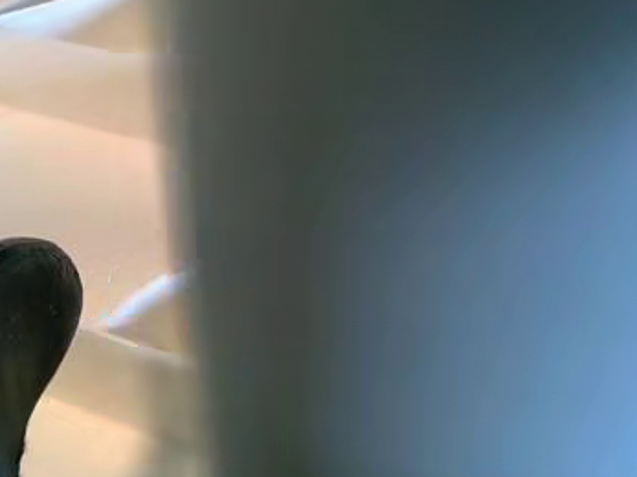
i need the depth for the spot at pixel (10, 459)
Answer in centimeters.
around 9.4 centimeters
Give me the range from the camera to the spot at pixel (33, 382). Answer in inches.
around 3.8 inches
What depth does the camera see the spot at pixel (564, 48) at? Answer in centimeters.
around 9.1 centimeters
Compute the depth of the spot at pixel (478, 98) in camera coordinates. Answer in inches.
around 3.7 inches
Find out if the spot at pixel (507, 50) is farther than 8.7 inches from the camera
no
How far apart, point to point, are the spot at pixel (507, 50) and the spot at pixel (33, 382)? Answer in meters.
around 0.075 meters
